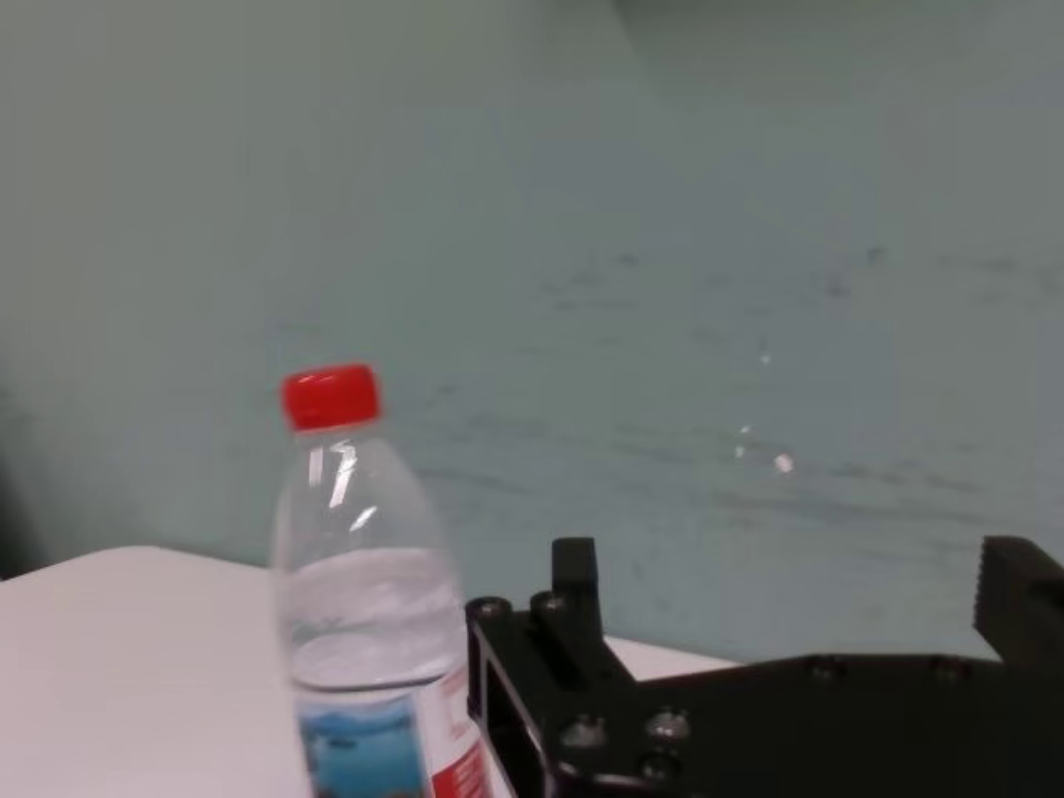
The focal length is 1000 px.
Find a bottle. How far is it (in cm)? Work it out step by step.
Position in the image: (369, 607)
Edge pixels: (275, 606), (458, 573)
Apparent size = √((458 − 275)² + (606 − 573)²) = 186 px
Actual size ≈ 6.3 cm
Distance from the camera = focal length × actual size ÷ apparent size = 1000 × 6.3 ÷ 186 = 33.9 cm
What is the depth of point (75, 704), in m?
0.668
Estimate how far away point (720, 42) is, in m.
0.511
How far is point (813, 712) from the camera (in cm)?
10.7
